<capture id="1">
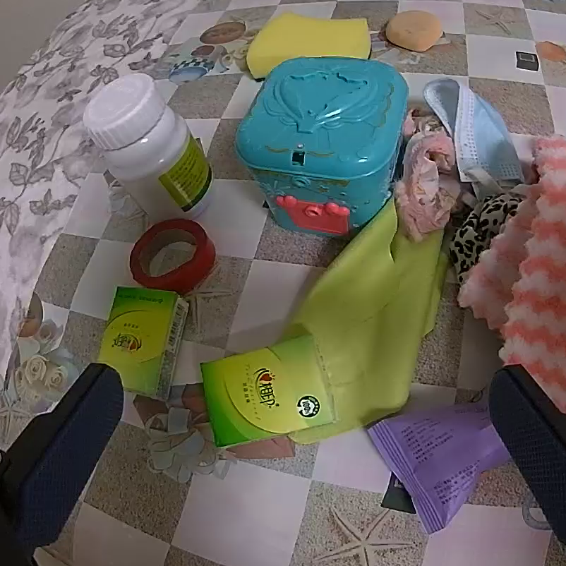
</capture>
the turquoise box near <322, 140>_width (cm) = 8.1
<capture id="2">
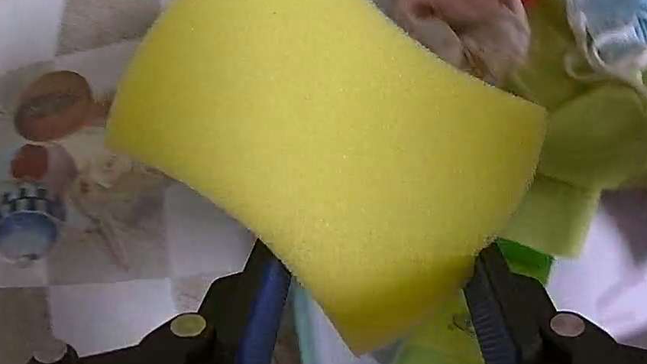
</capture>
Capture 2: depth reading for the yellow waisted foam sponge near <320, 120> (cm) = 10.1
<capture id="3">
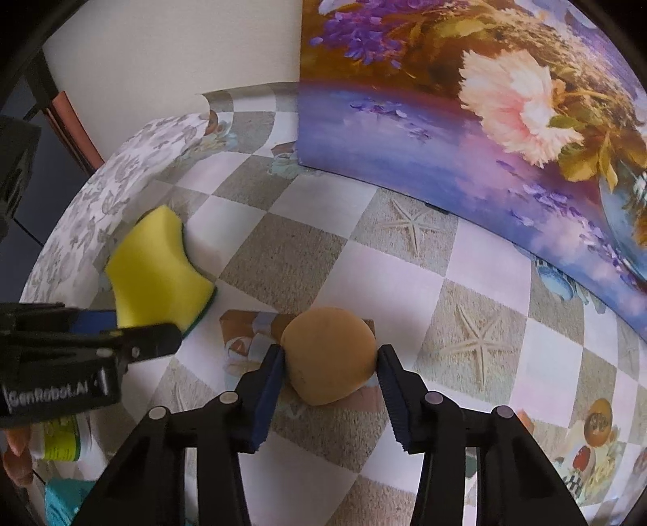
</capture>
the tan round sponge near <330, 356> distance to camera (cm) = 11.2
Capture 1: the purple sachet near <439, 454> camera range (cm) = 17.1
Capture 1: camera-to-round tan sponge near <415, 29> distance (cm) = 33.7
